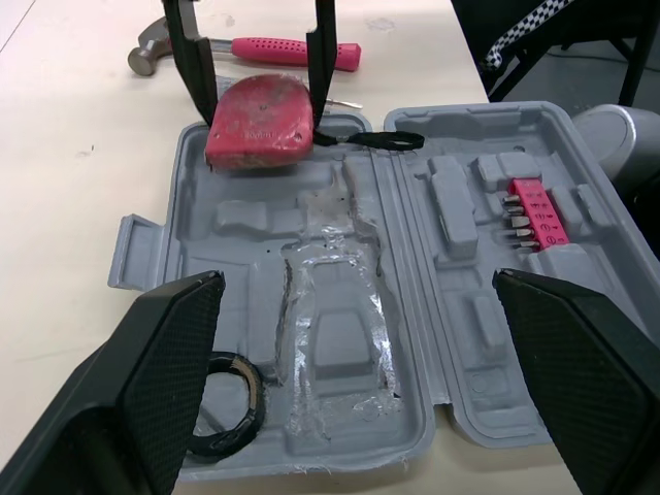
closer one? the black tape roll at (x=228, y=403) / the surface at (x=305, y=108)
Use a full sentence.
Depth-wise, of the black tape roll at (x=228, y=403) and the surface at (x=305, y=108), the nearer is the black tape roll at (x=228, y=403).

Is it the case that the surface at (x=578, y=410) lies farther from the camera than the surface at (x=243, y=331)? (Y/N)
N.

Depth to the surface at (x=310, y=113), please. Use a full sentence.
Relative to the camera, the surface at (x=310, y=113) sits at a depth of 23.1 cm.

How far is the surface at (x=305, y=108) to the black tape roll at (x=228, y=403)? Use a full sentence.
In the real scene, the surface at (x=305, y=108) and the black tape roll at (x=228, y=403) are separated by 15.8 cm, point to point.

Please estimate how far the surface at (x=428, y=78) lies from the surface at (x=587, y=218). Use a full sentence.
The distance separating the surface at (x=428, y=78) and the surface at (x=587, y=218) is roughly 15.8 cm.

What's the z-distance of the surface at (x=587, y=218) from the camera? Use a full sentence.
Relative to the camera, the surface at (x=587, y=218) sits at a depth of 22.2 cm.

